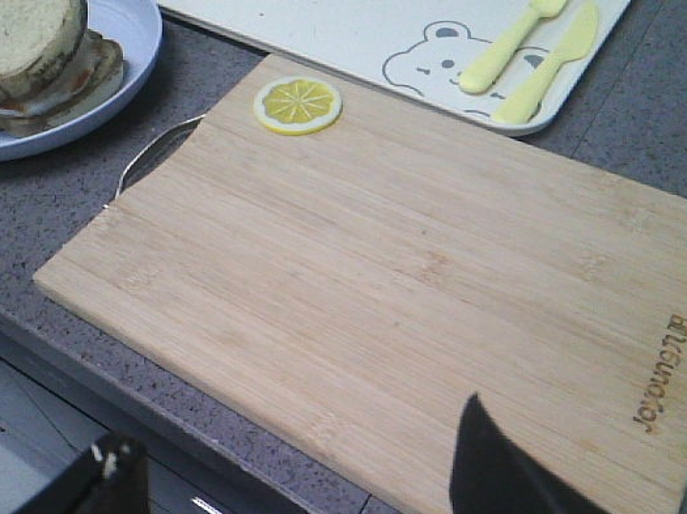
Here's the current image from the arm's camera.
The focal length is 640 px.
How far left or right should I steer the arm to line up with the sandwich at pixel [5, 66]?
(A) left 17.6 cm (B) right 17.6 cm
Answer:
(A) left 17.6 cm
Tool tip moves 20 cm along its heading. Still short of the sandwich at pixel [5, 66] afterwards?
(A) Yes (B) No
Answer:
(A) Yes
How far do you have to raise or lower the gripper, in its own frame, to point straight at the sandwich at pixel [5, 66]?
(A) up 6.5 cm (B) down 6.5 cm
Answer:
(A) up 6.5 cm
